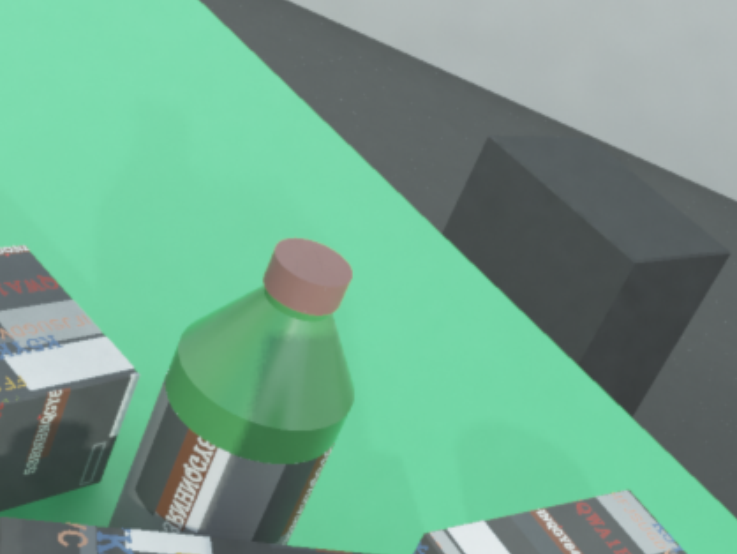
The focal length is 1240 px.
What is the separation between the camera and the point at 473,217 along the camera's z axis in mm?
2138

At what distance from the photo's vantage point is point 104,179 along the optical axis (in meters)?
0.785

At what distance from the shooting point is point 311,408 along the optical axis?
45.7cm

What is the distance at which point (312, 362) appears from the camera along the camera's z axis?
0.456 meters

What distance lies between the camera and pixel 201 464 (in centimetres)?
46.2

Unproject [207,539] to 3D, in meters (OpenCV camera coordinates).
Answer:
(-0.059, 0.096, 0.467)

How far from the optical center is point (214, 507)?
0.469 m

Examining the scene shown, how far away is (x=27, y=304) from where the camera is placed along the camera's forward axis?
1.790 feet

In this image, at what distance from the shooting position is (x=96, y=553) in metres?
0.442

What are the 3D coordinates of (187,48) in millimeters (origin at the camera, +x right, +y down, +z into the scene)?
(-142, -181, 1000)

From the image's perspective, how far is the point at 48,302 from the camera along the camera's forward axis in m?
0.552

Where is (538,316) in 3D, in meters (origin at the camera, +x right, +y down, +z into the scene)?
(0.281, 0.066, 2.043)
